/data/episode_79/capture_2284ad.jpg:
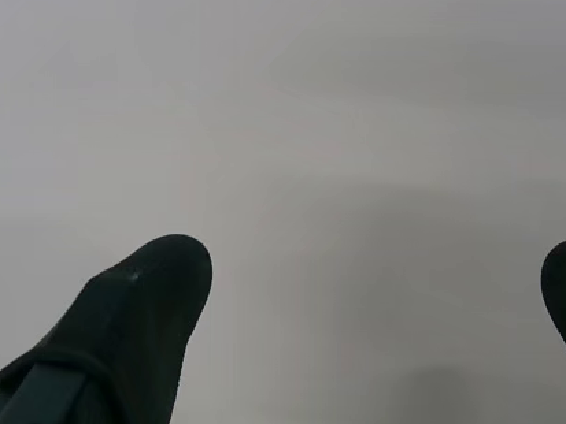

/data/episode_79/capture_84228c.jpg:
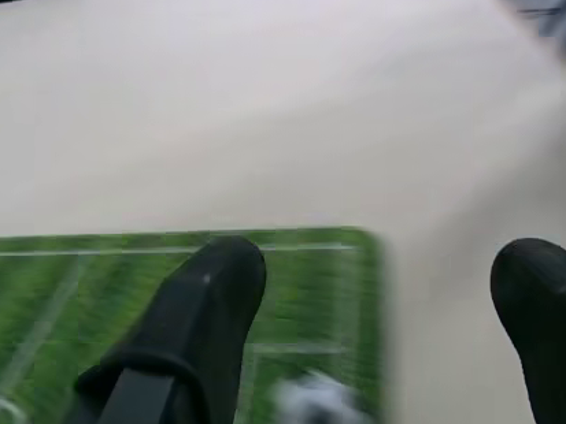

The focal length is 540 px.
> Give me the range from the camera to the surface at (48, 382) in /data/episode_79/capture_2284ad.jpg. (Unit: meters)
Looks like 0.063 metres.
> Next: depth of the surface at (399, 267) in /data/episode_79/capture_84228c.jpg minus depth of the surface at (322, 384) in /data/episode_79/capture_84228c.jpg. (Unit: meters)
The gap is 0.042 metres.
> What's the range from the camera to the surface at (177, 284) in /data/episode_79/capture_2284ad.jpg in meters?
That's 0.090 metres.
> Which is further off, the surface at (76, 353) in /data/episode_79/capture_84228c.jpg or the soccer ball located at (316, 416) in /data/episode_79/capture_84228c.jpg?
The surface at (76, 353) in /data/episode_79/capture_84228c.jpg sits farther back.
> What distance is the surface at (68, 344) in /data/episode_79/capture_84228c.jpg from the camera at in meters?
Roughly 0.194 metres from the viewpoint.
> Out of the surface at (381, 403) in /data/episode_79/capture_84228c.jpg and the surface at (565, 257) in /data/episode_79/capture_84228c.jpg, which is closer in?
I'd say the surface at (565, 257) in /data/episode_79/capture_84228c.jpg.
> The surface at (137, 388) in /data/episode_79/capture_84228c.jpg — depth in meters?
0.064 metres.
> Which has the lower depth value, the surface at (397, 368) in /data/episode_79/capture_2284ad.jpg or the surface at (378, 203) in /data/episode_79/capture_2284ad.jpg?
Pretty sure it's the surface at (397, 368) in /data/episode_79/capture_2284ad.jpg.
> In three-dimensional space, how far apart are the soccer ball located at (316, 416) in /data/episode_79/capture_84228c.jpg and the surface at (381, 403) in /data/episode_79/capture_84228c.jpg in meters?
Roughly 0.019 metres.
